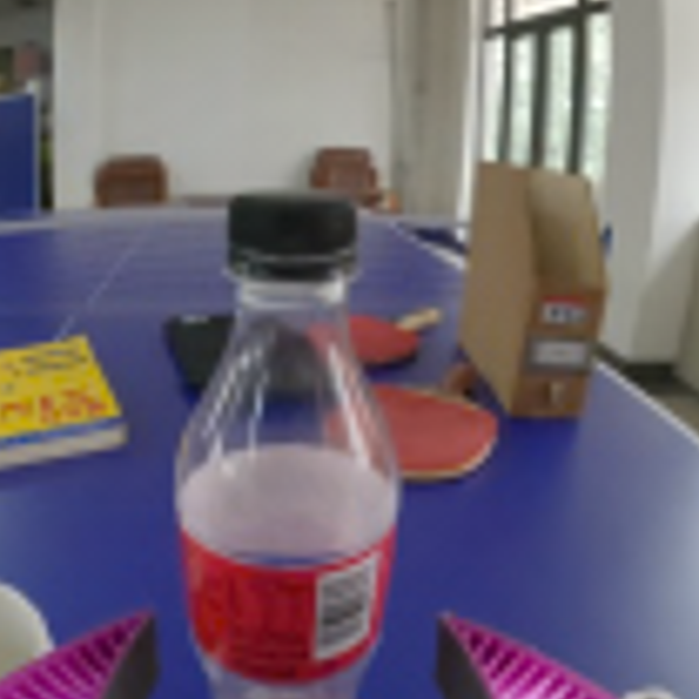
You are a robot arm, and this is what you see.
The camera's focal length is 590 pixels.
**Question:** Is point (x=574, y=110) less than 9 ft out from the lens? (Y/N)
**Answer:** N

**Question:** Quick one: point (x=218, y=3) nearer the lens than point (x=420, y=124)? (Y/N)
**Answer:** Y

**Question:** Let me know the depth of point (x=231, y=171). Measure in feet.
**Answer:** Roughly 20 ft.

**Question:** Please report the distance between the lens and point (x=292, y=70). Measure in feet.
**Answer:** Somewhere near 19 ft.

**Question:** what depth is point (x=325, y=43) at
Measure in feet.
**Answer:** The depth is 19 ft.

